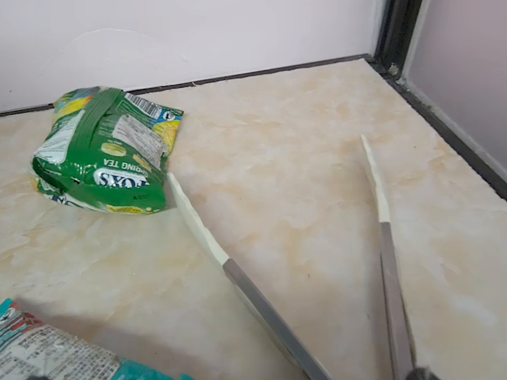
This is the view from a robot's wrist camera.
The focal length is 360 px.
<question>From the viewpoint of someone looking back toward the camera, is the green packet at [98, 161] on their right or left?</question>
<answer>right</answer>
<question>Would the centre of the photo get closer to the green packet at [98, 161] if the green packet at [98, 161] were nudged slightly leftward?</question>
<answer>no</answer>
